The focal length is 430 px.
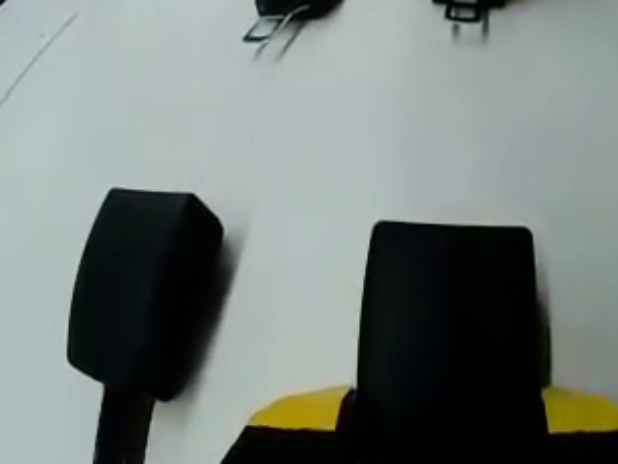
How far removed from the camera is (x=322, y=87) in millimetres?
212

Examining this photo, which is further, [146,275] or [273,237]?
[273,237]

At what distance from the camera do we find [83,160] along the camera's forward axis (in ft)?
0.77

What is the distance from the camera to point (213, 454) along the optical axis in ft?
0.43

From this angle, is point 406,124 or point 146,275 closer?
point 146,275

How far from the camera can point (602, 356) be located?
0.11 meters

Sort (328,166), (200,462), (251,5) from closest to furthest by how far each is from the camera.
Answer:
(200,462) < (328,166) < (251,5)

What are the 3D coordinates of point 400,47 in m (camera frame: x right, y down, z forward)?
(0.047, -0.102, 0.217)

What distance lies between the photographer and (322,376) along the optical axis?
0.14 metres

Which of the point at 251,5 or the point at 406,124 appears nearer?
the point at 406,124

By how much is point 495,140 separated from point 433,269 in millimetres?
88

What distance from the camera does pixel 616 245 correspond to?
0.13 meters

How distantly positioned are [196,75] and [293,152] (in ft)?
0.35

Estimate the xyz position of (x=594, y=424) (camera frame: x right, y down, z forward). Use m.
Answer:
(0.056, 0.043, 0.069)

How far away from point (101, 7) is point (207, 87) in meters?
0.28

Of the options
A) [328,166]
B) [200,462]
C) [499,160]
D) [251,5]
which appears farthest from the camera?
[251,5]

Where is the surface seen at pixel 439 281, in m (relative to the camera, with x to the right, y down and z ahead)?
(0.034, 0.013, 0.108)

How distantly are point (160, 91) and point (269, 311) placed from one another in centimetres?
17.0

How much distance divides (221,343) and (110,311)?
42mm

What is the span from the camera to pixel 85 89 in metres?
0.29

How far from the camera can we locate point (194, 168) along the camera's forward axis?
20.3cm

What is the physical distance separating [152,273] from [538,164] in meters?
0.15

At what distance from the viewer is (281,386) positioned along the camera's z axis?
5.43 inches
